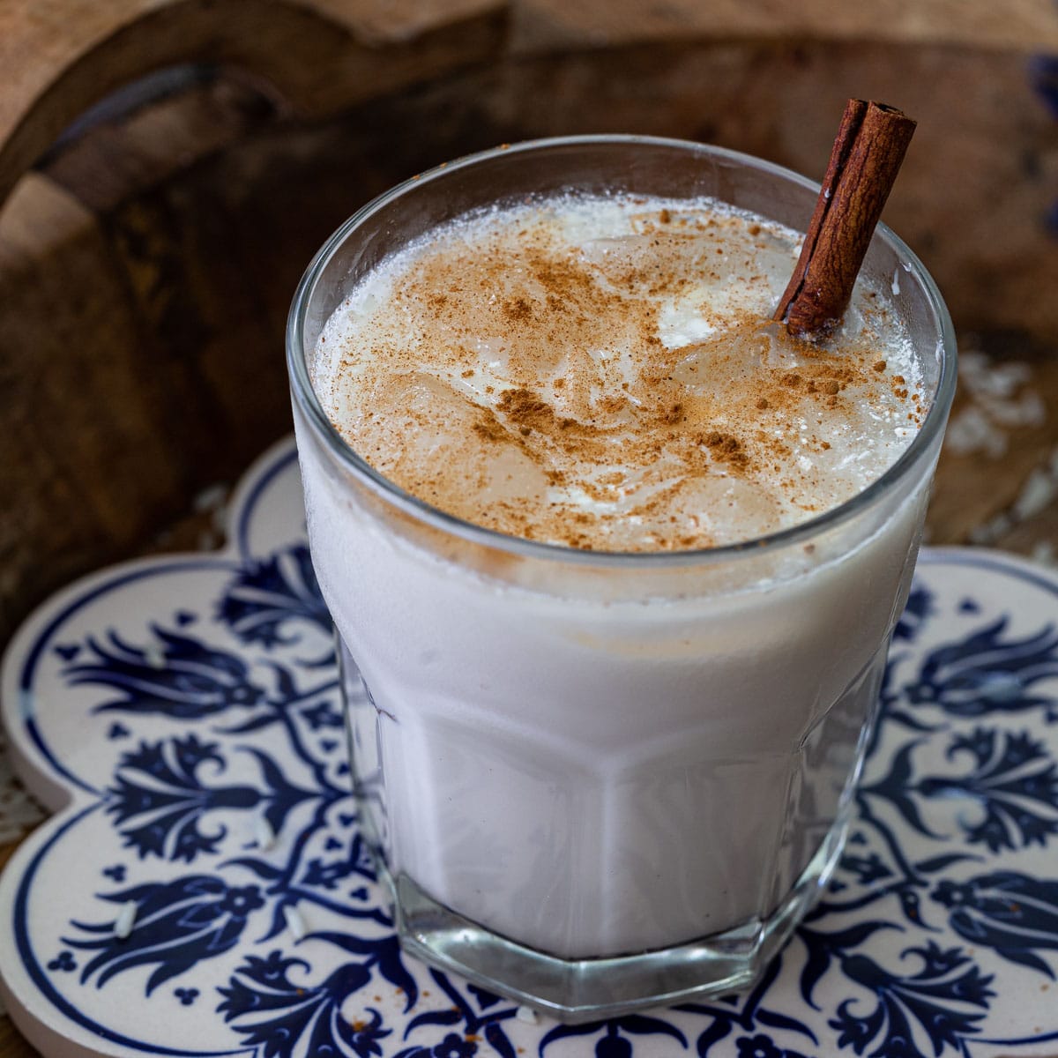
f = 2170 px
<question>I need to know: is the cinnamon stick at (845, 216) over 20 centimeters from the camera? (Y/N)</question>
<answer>Y</answer>
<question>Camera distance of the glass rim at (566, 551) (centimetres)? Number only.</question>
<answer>26.6</answer>
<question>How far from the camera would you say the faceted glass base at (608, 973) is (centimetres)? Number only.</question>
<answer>32.8</answer>
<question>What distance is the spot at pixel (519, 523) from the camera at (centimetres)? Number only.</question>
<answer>28.0</answer>
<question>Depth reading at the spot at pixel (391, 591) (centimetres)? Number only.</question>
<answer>28.8</answer>
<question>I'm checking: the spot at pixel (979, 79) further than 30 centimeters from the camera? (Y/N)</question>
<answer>Y</answer>
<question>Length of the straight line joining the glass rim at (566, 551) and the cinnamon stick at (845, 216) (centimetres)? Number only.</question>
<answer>7.1</answer>
